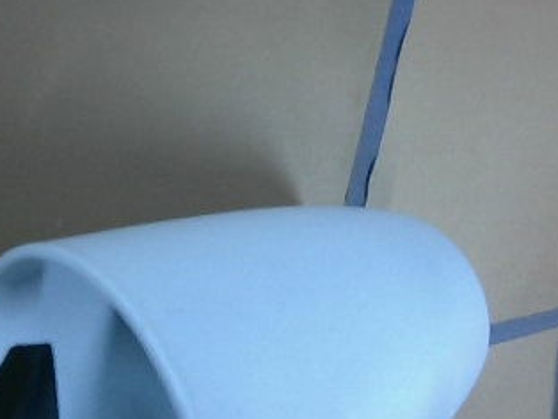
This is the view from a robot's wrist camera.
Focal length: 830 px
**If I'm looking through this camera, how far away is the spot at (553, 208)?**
Around 34.0 cm

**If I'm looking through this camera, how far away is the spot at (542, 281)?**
Around 35.5 cm

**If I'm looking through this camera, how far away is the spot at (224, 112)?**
Around 20.9 cm

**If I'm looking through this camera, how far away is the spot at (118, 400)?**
Around 18.4 cm

